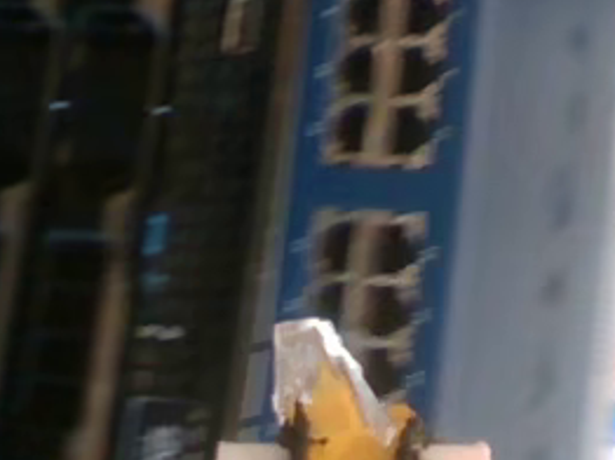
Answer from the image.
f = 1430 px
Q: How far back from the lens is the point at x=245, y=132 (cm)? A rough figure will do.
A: Roughly 34 centimeters.
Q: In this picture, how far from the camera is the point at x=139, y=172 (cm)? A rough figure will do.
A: Roughly 34 centimeters.
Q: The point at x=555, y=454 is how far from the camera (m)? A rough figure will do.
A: Roughly 0.47 meters.
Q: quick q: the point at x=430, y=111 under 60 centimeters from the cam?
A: Yes.
